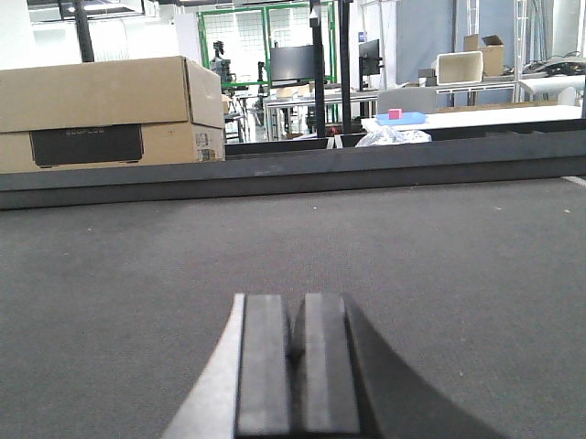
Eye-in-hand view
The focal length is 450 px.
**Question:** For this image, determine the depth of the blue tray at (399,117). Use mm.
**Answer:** ~2202 mm

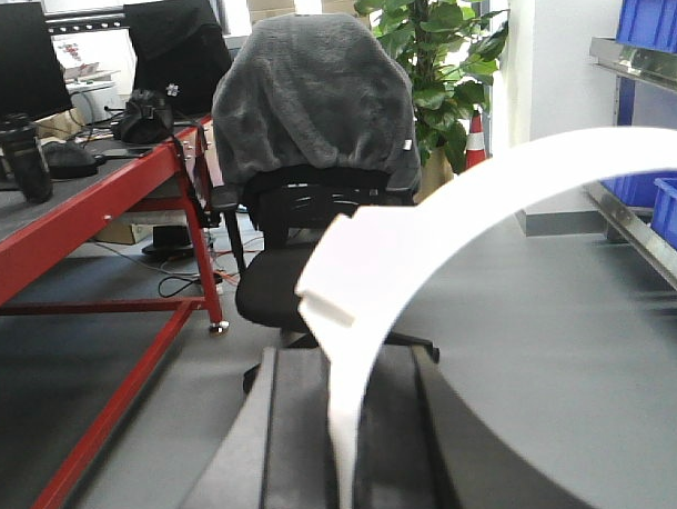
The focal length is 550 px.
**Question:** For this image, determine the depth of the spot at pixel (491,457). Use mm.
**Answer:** ~75 mm

